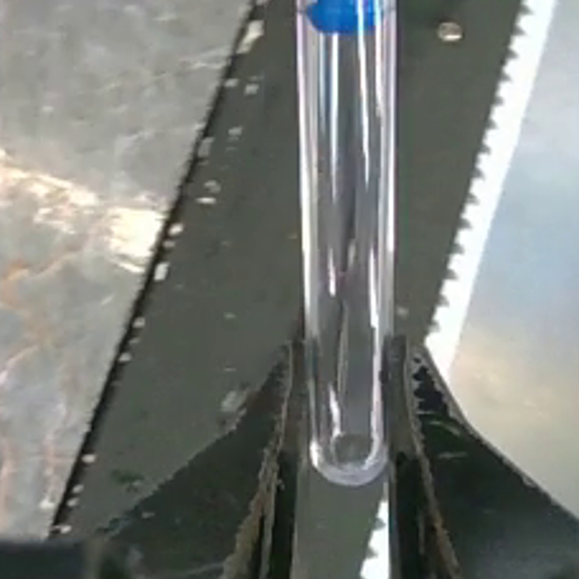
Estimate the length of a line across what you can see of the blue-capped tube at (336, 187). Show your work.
True size ≈ 1.2 cm
Endpoints: (300, 187), (392, 187)
Size in the image = 392 - 300 = 92 px
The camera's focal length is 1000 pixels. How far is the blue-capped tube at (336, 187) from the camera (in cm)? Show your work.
Distance = focal length × true size / size in the image = 1000 × 1.2 / 92 = 13.0 cm
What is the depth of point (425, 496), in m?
0.086
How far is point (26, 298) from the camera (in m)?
0.295
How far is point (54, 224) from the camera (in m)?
0.301
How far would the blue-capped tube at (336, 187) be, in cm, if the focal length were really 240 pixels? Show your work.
Distance = focal length × true size / size in the image = 240 × 1.2 / 92 = 3.1 cm
